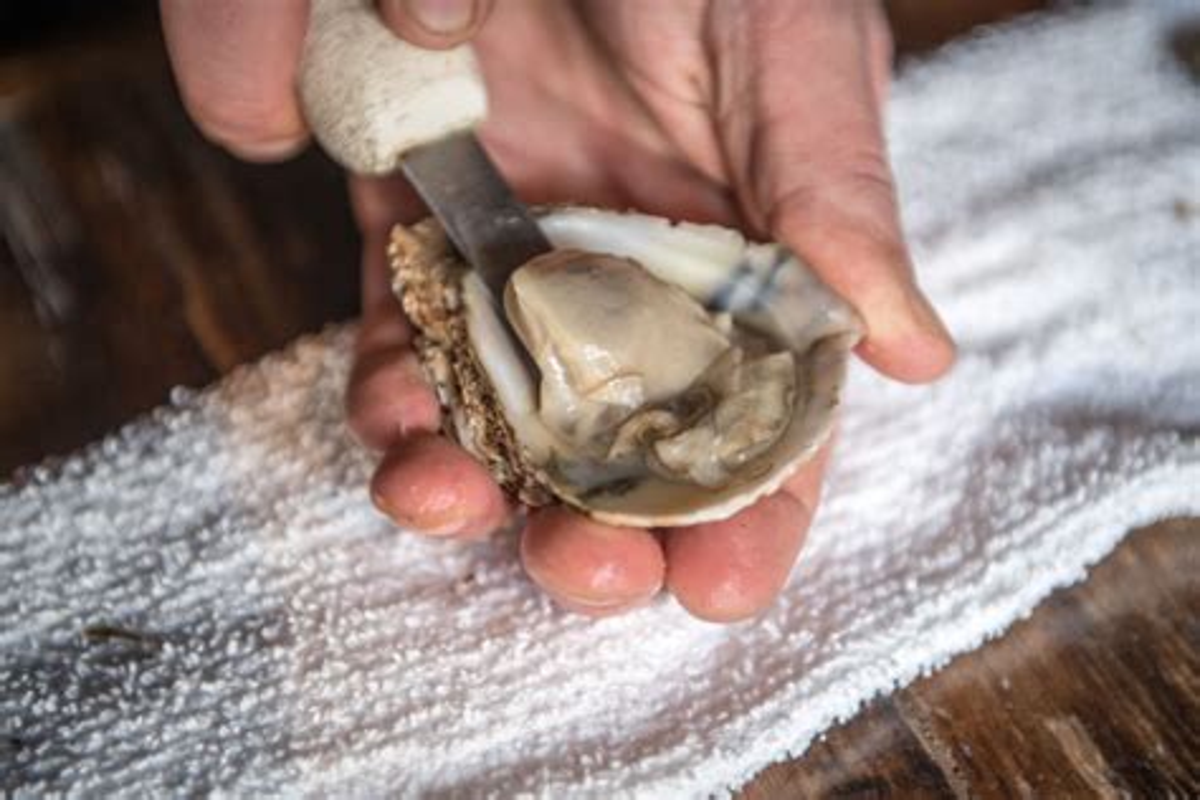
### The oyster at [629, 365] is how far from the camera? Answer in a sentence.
The oyster at [629, 365] sits about 364 mm away.

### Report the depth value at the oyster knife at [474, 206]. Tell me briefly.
Approximately 382 mm.

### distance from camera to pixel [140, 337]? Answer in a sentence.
Pixel [140, 337] sits about 439 mm away.

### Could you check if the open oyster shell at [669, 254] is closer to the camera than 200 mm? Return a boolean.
False

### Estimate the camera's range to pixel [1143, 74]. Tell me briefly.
About 498 mm from the camera.

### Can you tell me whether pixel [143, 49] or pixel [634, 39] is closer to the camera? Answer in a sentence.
I'd say pixel [634, 39].

